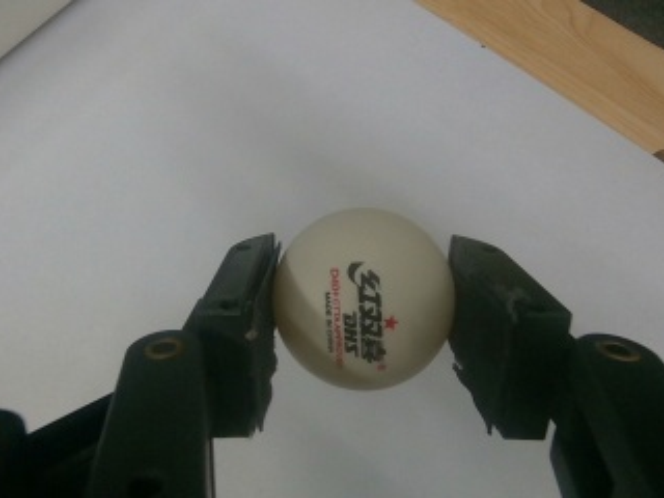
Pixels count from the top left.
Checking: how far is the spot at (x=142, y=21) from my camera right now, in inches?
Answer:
Roughly 11.2 in
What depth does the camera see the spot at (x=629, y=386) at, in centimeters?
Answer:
Roughly 6.2 cm
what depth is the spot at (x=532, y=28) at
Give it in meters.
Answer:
Roughly 0.317 m
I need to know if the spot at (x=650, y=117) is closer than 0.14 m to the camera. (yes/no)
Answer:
No
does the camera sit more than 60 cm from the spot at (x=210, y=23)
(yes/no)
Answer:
No
